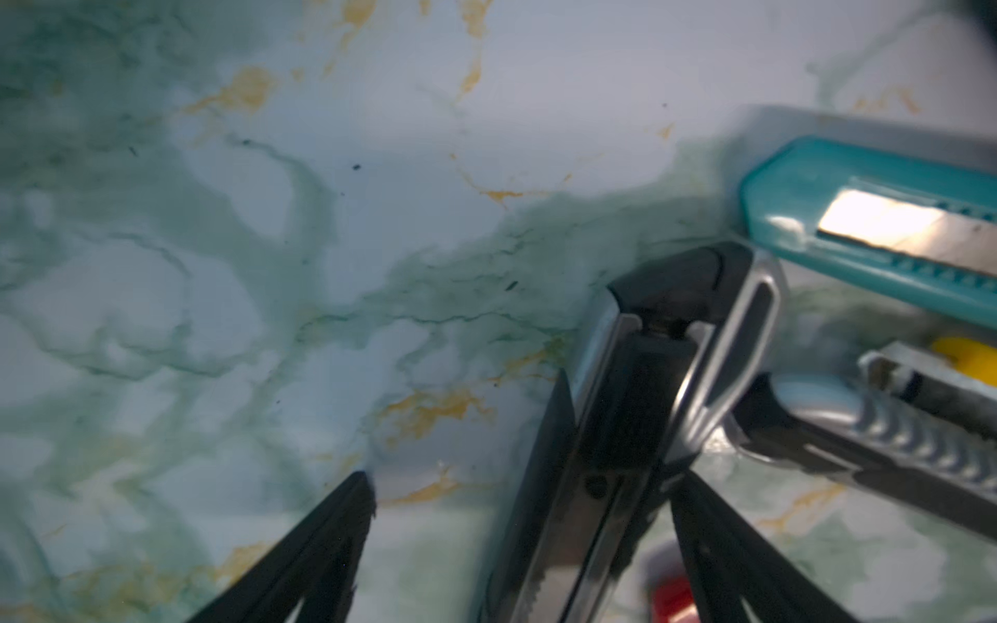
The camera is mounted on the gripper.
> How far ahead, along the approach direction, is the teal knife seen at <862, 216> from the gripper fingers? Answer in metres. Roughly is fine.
0.01 metres
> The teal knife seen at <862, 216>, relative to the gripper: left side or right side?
right
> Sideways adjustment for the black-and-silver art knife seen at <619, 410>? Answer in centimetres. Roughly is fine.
right 2 centimetres
